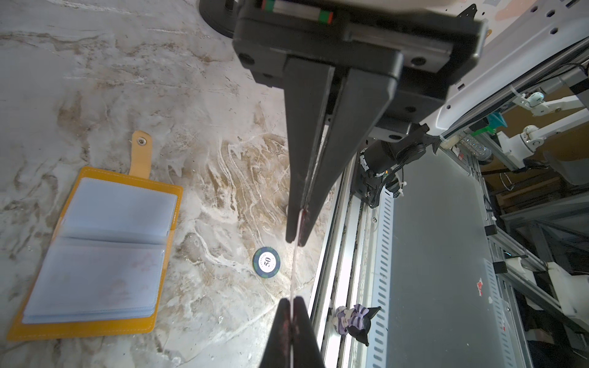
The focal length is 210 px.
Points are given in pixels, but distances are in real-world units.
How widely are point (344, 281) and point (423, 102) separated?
0.30 metres

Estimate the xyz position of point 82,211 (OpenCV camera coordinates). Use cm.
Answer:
(-21.9, 1.7, 21.9)

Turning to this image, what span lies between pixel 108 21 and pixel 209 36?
15.7cm

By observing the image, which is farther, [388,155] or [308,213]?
[388,155]

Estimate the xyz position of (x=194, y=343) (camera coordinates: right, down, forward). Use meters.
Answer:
(-0.105, 0.152, 0.226)

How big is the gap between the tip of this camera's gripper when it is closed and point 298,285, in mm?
224

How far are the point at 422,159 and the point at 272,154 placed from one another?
495mm

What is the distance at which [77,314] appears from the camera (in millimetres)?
190

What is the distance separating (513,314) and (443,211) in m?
0.29

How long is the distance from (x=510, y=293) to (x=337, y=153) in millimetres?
794

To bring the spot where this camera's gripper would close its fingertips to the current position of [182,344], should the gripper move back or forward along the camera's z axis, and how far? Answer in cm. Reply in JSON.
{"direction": "forward", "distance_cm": 12.7}

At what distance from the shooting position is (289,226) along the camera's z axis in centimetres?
10.7

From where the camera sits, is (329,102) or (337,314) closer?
(329,102)

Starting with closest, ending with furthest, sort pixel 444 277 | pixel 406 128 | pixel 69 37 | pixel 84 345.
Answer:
1. pixel 406 128
2. pixel 84 345
3. pixel 69 37
4. pixel 444 277

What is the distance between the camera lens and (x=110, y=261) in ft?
0.70

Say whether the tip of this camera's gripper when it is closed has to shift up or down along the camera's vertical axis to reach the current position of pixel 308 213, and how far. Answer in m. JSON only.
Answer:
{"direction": "up", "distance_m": 0.041}

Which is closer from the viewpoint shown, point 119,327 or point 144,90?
point 119,327

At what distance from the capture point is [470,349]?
1.362 feet

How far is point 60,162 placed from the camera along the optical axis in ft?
0.77

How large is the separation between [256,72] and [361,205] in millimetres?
376

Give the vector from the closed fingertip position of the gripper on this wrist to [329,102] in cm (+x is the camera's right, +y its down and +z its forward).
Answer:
(2.0, -9.2, 0.7)

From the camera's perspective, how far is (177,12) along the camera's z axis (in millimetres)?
404

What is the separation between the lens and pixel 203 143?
1.058 ft

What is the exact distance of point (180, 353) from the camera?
0.714 ft

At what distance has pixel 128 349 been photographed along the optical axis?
0.662 feet

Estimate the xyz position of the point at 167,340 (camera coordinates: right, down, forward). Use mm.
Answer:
(-129, 143, 217)

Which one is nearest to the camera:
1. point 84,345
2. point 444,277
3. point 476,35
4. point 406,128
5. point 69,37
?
point 476,35
